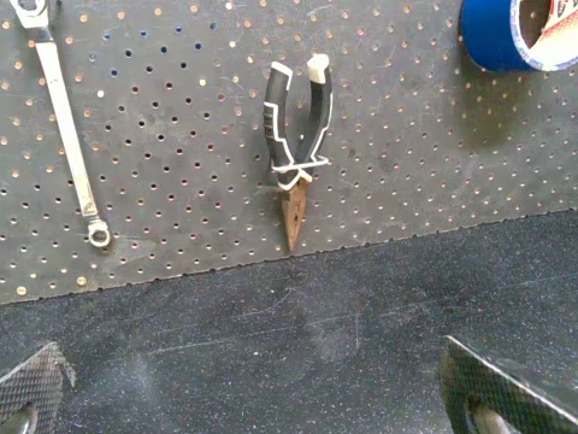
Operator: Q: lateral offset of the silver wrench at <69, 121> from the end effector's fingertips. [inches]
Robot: left: 5.6 inches
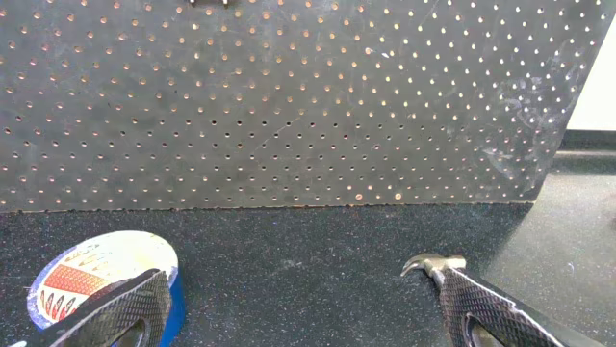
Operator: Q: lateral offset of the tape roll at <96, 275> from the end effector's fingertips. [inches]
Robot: left: 6.8 inches
